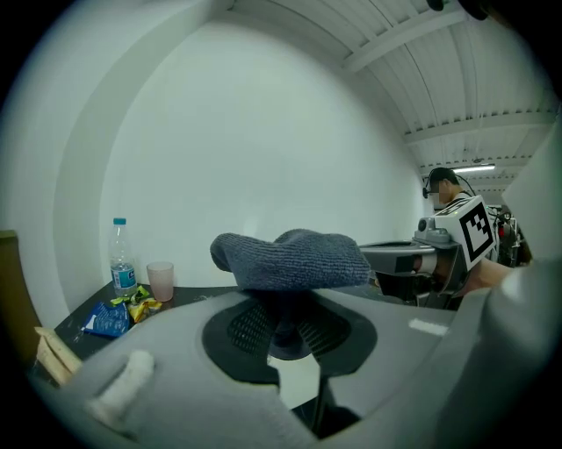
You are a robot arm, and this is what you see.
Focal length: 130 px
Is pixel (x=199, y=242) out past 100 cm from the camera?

no

